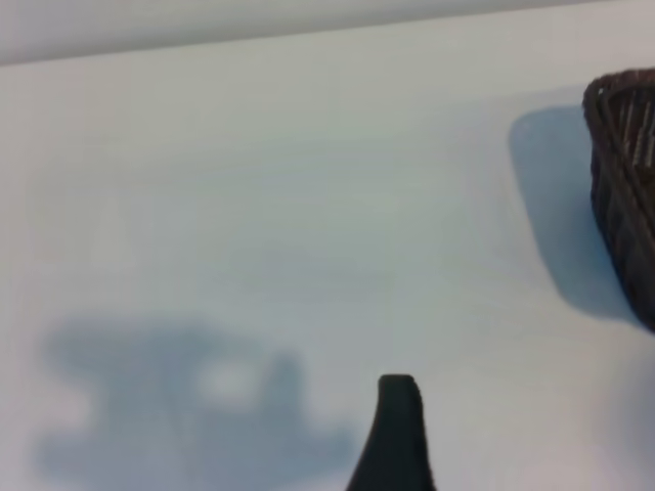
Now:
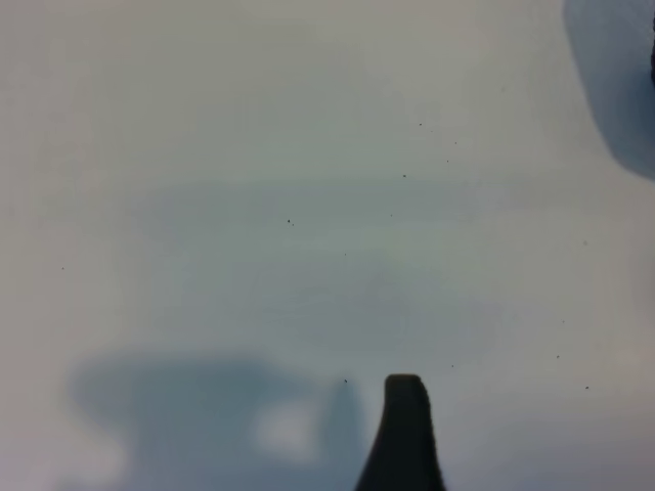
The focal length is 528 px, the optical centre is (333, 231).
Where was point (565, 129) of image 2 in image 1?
[515, 267]
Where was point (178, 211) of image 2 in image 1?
[161, 379]
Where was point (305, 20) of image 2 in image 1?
[270, 162]
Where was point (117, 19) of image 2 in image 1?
[89, 171]
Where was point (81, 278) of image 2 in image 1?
[73, 459]
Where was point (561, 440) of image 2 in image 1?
out of view
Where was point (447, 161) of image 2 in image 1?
[409, 307]
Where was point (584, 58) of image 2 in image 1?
[530, 189]
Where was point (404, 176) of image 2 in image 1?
[370, 326]
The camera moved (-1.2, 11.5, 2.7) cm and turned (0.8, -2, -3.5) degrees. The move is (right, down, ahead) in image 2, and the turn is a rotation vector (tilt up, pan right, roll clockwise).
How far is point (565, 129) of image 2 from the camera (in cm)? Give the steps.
Same point in image 1: (515, 267)
Lens distortion: small
With the camera's turn undone = (515, 267) rotated by (-0.8, 2, 3.5) degrees = (533, 287)
Parallax in y = 287 - 129 = 158 px
Pixels from centre = 287 - 231 = 56 px
Depth = (focal length · move down - pixels from centre · move ahead) / parallax = (528 · 11.5 - 56 · 2.7) / 158 = (6072 - 151.2) / 158 = 5920.8 / 158 = 37.5 cm
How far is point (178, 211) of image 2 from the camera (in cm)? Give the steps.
Same point in image 1: (161, 379)
Lens distortion: small
With the camera's turn undone = (161, 379) rotated by (-0.8, 2, 3.5) degrees = (172, 375)
Parallax in y = 375 - 211 = 164 px
Pixels from centre = 375 - 231 = 144 px
Depth = (focal length · move down - pixels from centre · move ahead) / parallax = (528 · 11.5 - 144 · 2.7) / 164 = (6072 - 388.8) / 164 = 5683.2 / 164 = 34.7 cm
